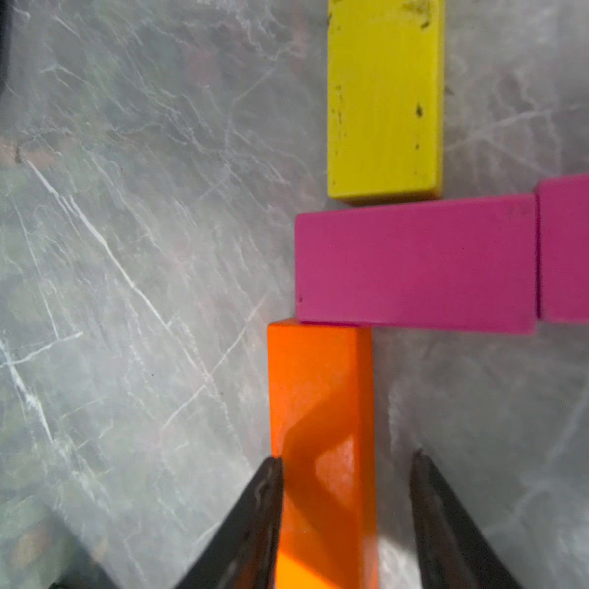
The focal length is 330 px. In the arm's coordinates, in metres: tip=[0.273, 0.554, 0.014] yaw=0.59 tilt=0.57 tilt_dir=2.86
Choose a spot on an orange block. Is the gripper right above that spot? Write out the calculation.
Orange block: at (322, 398)
Going straight down, the gripper lands at: (336, 476)
Error right in the picture ~ 0.001 m
Error up in the picture ~ 0.026 m
Picture right, in the arm's axes = (cos(yaw), sin(yaw)) = (cos(0.59), sin(0.59)) = (0.831, 0.556)
Picture up, in the arm's axes = (-sin(yaw), cos(yaw)) = (-0.556, 0.831)
Move = error right * picture right + error up * picture up = 0.001 * (0.831, 0.556) + 0.026 * (-0.556, 0.831) = (-0.014, 0.022) m
Goal = tip + move = (0.273, 0.554) + (-0.014, 0.022) = (0.259, 0.576) m
Distance to move = sqrt((-0.014)**2 + 0.022**2) = 0.026 m
Lined up (within 0.02 m)? 0.026 >= 0.02, so no
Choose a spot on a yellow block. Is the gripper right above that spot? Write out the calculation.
Yellow block: at (384, 102)
Going straight down, the gripper lands at: (336, 476)
Error right in the picture ~ 0.016 m
Error up in the picture ~ 0.090 m
Picture right, in the arm's axes = (cos(yaw), sin(yaw)) = (cos(0.59), sin(0.59)) = (0.831, 0.556)
Picture up, in the arm's axes = (-sin(yaw), cos(yaw)) = (-0.556, 0.831)
Move = error right * picture right + error up * picture up = 0.016 * (0.831, 0.556) + 0.090 * (-0.556, 0.831) = (-0.037, 0.084) m
Goal = tip + move = (0.273, 0.554) + (-0.037, 0.084) = (0.236, 0.638) m
Distance to move = sqrt((-0.037)**2 + 0.084**2) = 0.092 m
Lined up (within 0.02 m)? 0.092 >= 0.02, so no
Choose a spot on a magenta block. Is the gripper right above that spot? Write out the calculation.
Magenta block: at (415, 265)
Going straight down, the gripper lands at: (336, 476)
Error right in the picture ~ 0.023 m
Error up in the picture ~ 0.057 m
Picture right, in the arm's axes = (cos(yaw), sin(yaw)) = (cos(0.59), sin(0.59)) = (0.831, 0.556)
Picture up, in the arm's axes = (-sin(yaw), cos(yaw)) = (-0.556, 0.831)
Move = error right * picture right + error up * picture up = 0.023 * (0.831, 0.556) + 0.057 * (-0.556, 0.831) = (-0.013, 0.060) m
Goal = tip + move = (0.273, 0.554) + (-0.013, 0.060) = (0.260, 0.614) m
Distance to move = sqrt((-0.013)**2 + 0.060**2) = 0.061 m
Lined up (within 0.02 m)? 0.061 >= 0.02, so no
